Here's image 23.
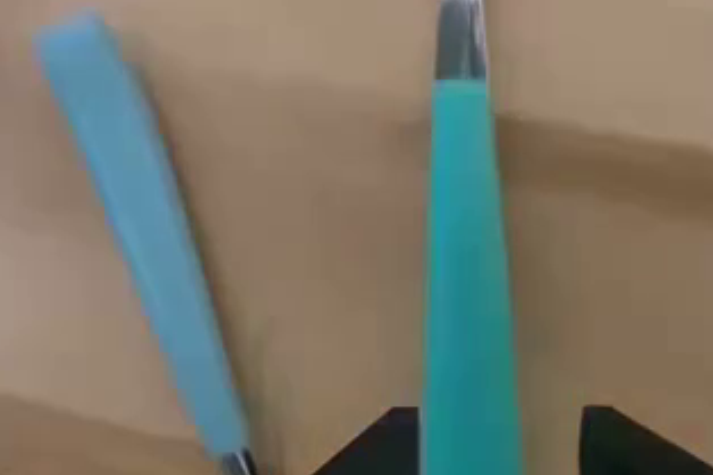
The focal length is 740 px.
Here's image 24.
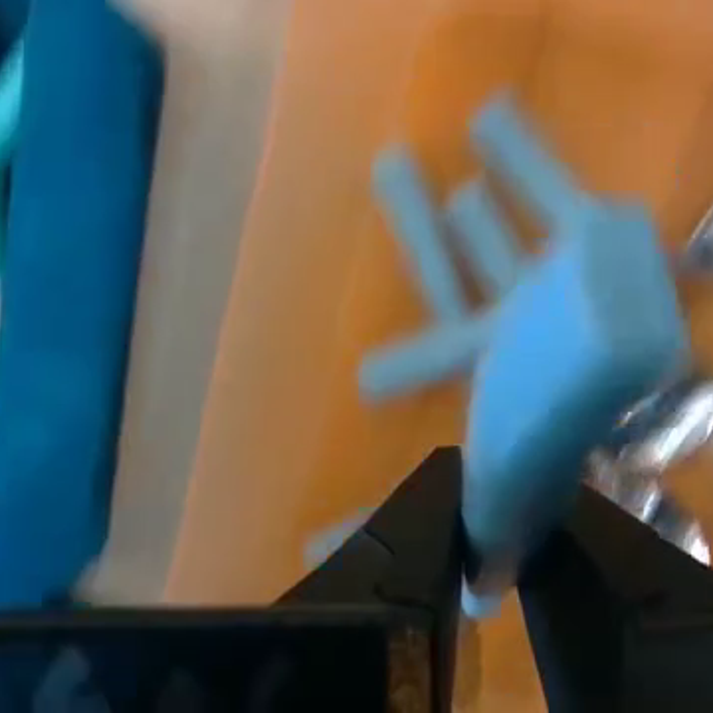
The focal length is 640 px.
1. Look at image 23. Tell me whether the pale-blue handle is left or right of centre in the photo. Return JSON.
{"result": "left"}
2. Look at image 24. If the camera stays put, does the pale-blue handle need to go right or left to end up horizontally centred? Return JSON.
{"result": "left"}
